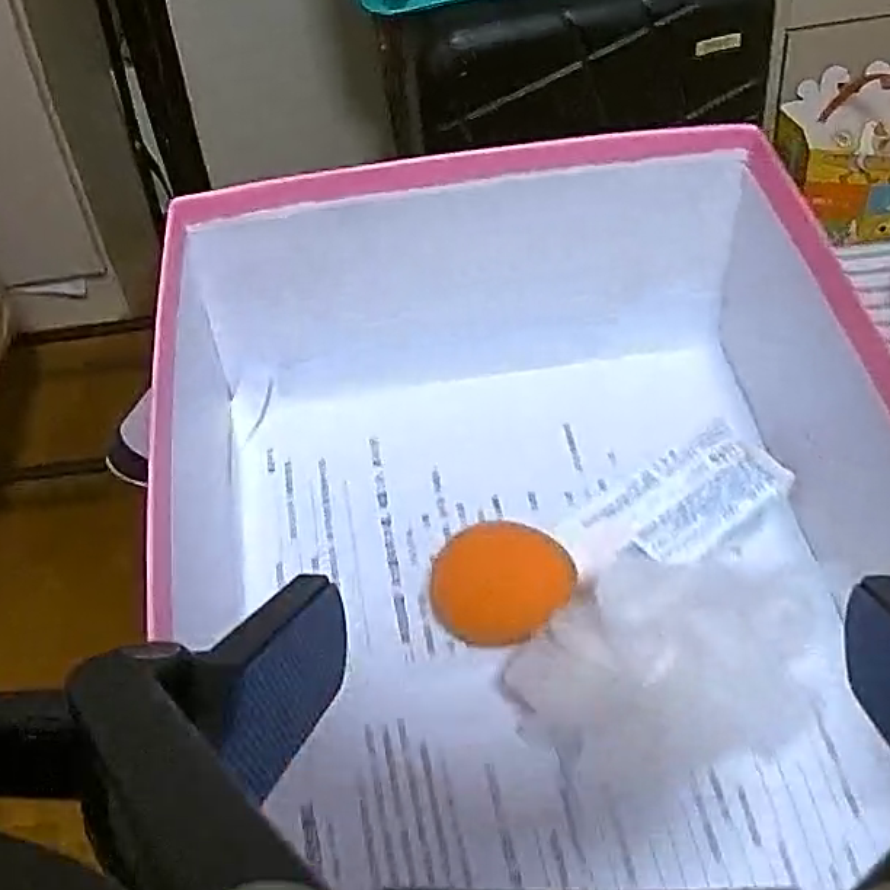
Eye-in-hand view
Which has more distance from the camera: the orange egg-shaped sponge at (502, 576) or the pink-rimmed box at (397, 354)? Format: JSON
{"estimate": "pink-rimmed box"}

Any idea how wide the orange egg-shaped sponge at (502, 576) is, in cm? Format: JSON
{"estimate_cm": 4.5}

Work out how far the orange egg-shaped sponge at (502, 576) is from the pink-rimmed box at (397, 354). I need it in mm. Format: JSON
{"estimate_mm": 118}

